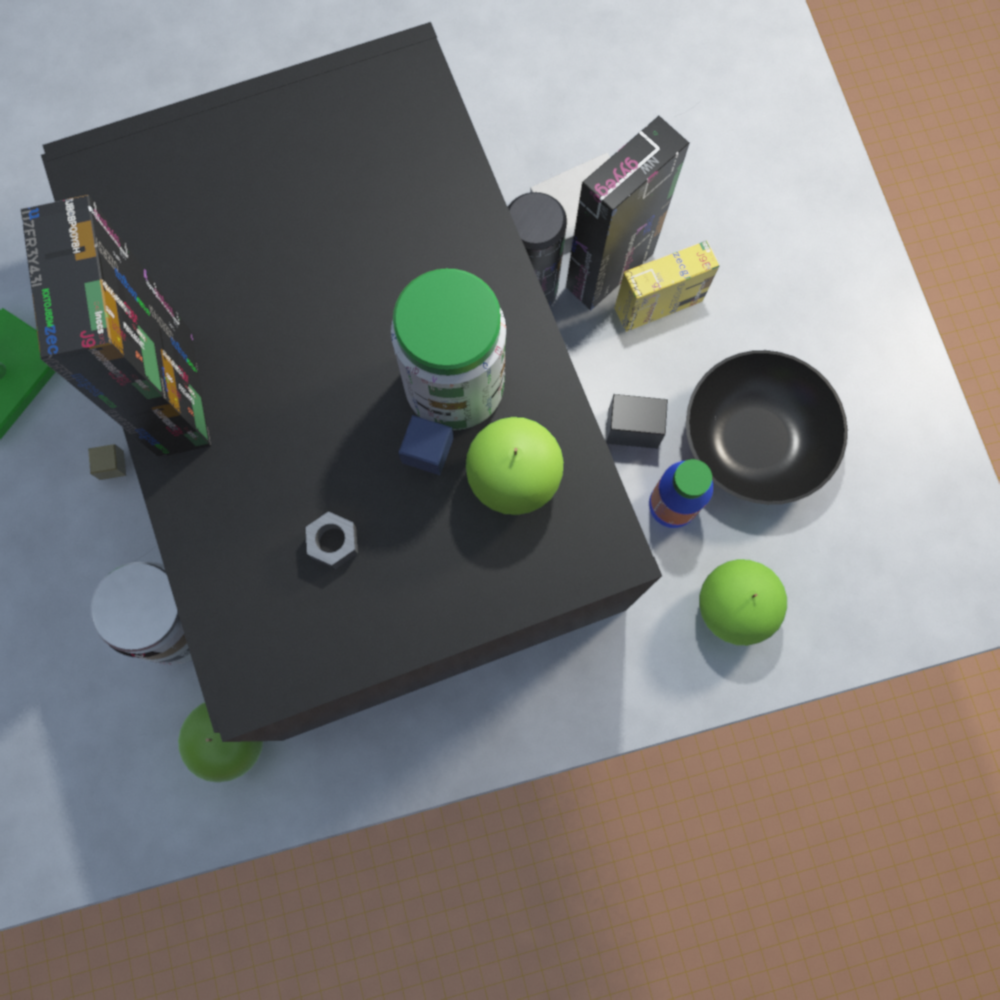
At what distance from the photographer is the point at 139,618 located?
2.510 feet

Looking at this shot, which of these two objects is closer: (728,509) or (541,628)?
(541,628)

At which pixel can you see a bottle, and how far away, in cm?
(681, 493), 80.7 cm

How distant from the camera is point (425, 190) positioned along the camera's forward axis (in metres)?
0.753

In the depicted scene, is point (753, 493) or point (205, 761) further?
point (753, 493)

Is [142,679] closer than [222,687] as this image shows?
No

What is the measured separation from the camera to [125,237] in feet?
2.437

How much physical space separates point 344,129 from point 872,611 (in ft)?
1.976

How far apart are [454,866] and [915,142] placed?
1525 millimetres

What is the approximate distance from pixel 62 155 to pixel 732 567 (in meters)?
0.623

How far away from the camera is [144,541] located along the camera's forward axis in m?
0.885

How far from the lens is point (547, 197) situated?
81.8 centimetres

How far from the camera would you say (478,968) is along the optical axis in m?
1.502

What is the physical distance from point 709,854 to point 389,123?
1220mm

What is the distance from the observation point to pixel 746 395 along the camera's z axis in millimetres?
914

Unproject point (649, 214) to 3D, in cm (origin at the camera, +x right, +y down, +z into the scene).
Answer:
(12.7, -24.3, 84.0)

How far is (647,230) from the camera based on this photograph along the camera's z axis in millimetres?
873

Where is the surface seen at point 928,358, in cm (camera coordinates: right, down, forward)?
(40.3, -13.3, 93.0)
